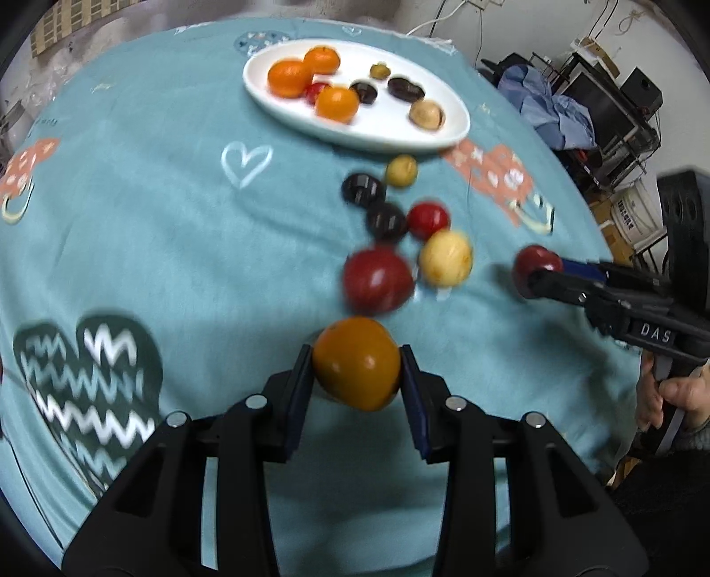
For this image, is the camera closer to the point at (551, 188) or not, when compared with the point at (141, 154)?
no
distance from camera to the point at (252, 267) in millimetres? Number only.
159
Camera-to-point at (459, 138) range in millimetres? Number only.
221
